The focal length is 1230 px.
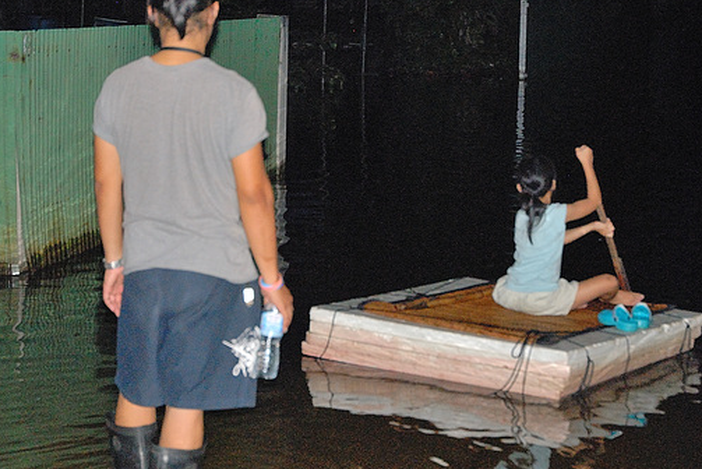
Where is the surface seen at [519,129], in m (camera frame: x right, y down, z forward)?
(2.45, -1.53, 17.80)

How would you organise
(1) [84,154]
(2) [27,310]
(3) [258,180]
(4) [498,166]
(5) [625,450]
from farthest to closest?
(4) [498,166]
(1) [84,154]
(2) [27,310]
(5) [625,450]
(3) [258,180]

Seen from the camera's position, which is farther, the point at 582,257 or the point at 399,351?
the point at 582,257

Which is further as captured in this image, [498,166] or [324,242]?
[498,166]

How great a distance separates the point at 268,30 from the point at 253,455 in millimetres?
8197

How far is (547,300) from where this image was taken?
6.66 m

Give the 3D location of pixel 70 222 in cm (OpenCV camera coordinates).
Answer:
(-205, -9, 901)

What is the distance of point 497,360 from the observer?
5.97 metres

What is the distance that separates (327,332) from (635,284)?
308 cm

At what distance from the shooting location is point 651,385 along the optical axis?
629 centimetres

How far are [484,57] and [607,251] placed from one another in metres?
19.6

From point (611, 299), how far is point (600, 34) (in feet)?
114

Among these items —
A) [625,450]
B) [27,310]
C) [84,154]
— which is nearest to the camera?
[625,450]

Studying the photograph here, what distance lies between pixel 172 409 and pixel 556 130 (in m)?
14.3

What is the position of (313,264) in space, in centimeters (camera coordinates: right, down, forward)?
(-28, 22, 908)

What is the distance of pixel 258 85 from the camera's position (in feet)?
41.3

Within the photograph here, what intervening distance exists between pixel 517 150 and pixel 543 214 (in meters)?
9.03

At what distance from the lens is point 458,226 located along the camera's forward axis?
10.6 meters

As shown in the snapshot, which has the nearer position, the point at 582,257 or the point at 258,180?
the point at 258,180

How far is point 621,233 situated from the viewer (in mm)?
10524

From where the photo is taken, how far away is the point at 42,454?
513cm

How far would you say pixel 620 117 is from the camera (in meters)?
19.5

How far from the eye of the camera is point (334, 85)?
2383 centimetres
